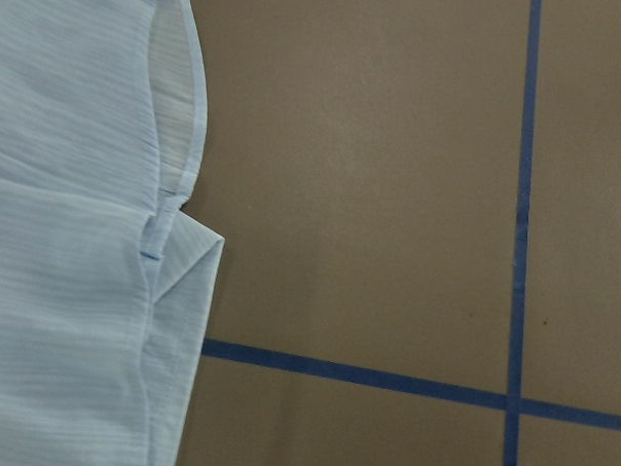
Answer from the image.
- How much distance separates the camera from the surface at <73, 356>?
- about 25.1 cm
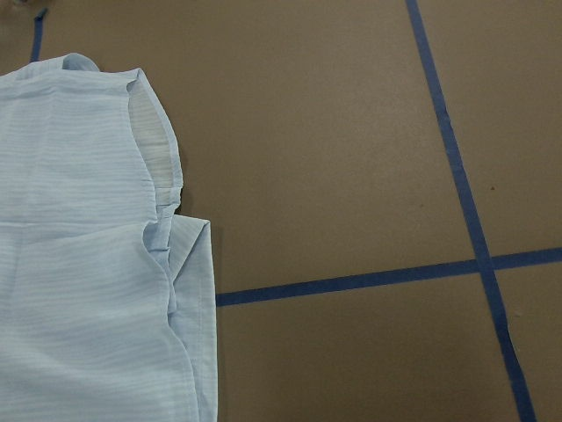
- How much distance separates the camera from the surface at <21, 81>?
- about 43.2 cm
